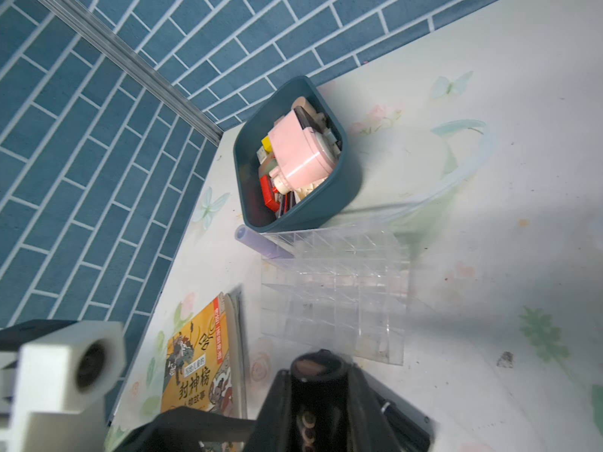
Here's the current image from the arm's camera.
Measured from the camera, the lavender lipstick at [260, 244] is 0.27 meters away.
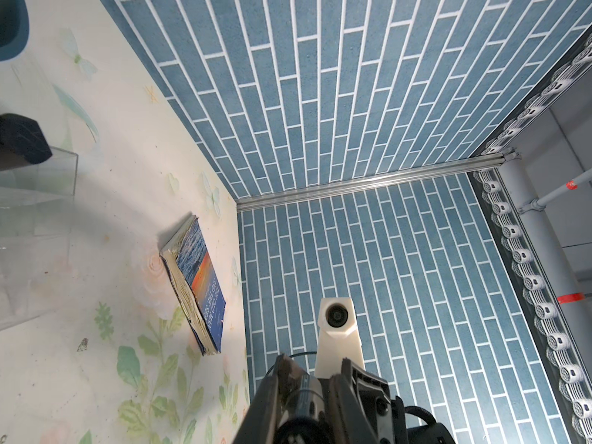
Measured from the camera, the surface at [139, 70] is 0.41 meters away.
